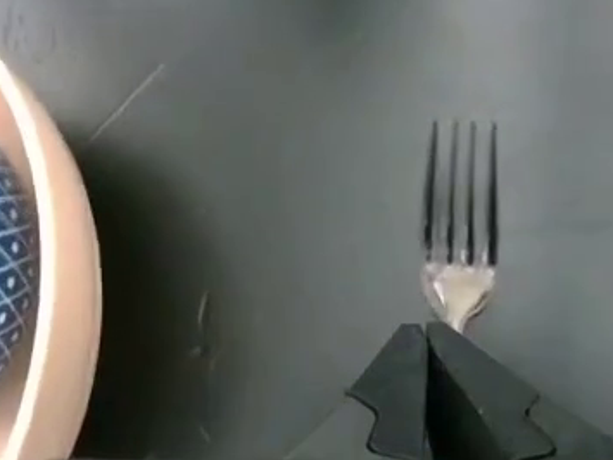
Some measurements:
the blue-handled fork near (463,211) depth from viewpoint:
16.5 cm.
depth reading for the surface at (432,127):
17.6 cm.
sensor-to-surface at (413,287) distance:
16.4 cm.
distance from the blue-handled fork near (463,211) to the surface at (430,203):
1.0 cm.
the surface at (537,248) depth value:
15.6 cm.
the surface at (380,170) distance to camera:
17.7 cm.
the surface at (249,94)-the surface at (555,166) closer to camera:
The surface at (555,166).
